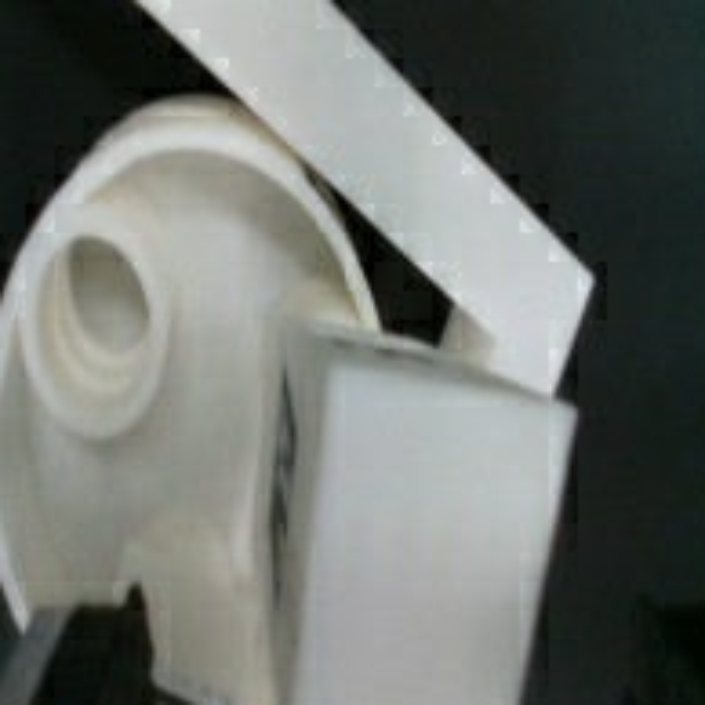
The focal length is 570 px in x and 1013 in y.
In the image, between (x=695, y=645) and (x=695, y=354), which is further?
(x=695, y=354)

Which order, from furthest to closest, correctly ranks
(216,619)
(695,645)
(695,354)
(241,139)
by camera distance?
(695,354), (216,619), (241,139), (695,645)

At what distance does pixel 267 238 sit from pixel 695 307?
5.64 inches

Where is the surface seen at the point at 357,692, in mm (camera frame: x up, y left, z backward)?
(-28, -1, -84)

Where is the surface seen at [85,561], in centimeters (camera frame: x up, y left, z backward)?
(-3.4, 7.6, -16.5)

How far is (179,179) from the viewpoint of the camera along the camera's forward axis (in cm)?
14.7

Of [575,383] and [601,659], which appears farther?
[601,659]

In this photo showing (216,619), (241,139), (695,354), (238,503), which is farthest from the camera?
(695,354)

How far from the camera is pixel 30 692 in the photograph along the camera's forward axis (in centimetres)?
6.9

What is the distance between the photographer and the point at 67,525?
0.163m

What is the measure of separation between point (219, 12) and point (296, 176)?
26 millimetres

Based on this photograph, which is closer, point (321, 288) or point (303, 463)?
point (303, 463)

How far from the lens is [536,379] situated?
0.156 metres

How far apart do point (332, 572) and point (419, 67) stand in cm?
10.7

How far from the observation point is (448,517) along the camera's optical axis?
0.262 feet

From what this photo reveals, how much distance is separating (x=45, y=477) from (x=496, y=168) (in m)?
0.138

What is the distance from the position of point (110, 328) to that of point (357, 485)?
0.104m

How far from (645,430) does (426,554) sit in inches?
5.89

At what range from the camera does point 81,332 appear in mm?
154

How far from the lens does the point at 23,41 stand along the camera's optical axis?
14.5 cm

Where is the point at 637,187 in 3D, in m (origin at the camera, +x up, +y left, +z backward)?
(0.029, -0.090, -0.181)

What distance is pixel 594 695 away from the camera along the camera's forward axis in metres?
0.219

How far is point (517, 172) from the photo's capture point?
0.174 meters
